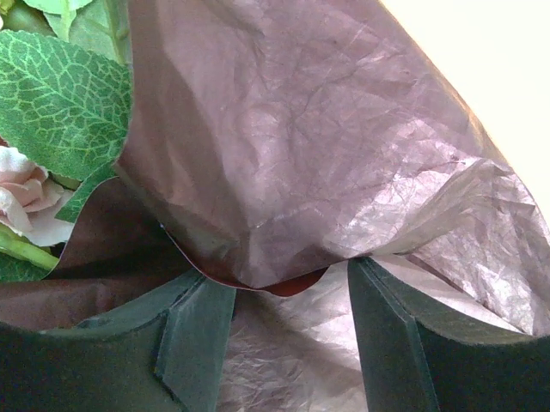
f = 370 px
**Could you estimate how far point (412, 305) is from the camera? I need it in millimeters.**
88 millimeters.

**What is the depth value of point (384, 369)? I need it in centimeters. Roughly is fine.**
I'd say 9 centimeters.

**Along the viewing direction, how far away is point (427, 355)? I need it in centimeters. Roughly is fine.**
I'd estimate 6 centimeters.

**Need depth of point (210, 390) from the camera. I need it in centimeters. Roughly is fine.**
It's roughly 12 centimeters from the lens.

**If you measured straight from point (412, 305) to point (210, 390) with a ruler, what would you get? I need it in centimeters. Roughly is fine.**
~7 centimeters

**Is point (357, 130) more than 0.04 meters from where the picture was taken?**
yes

